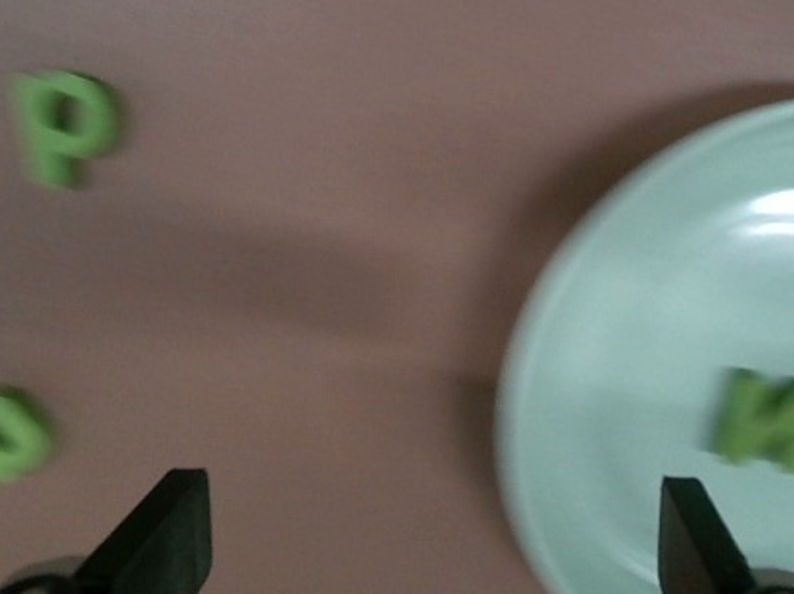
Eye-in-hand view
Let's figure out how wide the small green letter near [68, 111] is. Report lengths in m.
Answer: roughly 0.029 m
